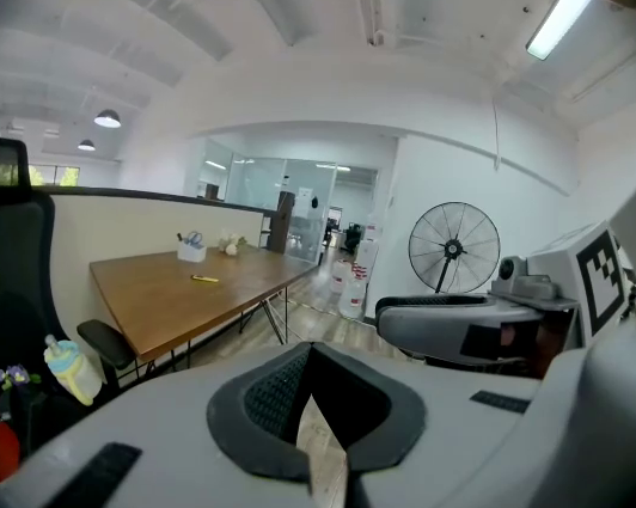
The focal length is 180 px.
Is the distance from the camera to the utility knife seen at (x=200, y=277) greater than the distance to the floor fan seen at (x=453, y=248)? no
Quick one: depth of the spot at (x=460, y=189)? The z-distance from the camera to the spot at (x=460, y=189) is 1.59 metres.
Depth reading at the spot at (x=335, y=177)? The distance from the camera to the spot at (x=335, y=177) is 3.88 metres.
For the spot at (x=439, y=210) and the spot at (x=310, y=169), whose distance to the camera is larger? In this photo, of the spot at (x=439, y=210) and the spot at (x=310, y=169), the more distant one is the spot at (x=310, y=169).
